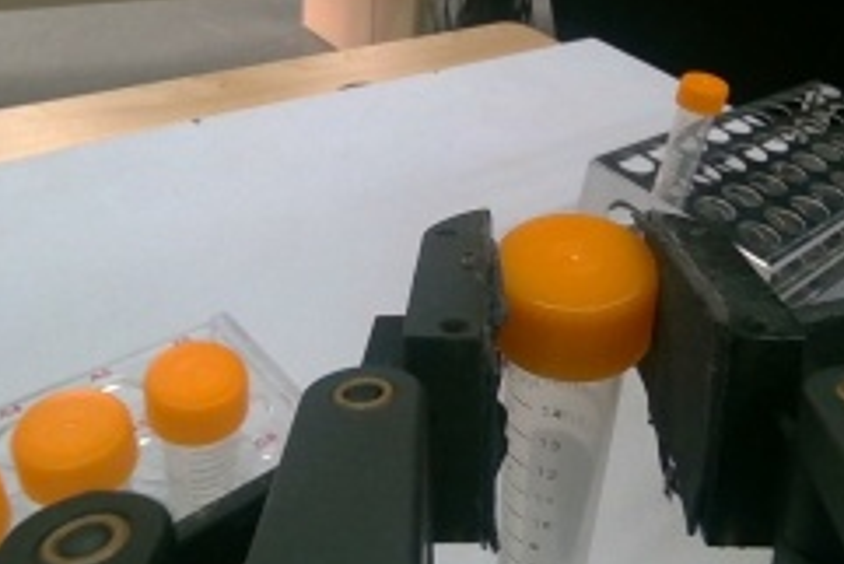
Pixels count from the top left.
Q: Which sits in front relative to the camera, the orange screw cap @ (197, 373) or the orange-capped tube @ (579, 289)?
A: the orange-capped tube
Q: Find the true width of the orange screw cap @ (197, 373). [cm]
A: approximately 2.0 centimeters
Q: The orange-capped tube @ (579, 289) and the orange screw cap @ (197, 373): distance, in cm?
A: approximately 9.9 centimeters
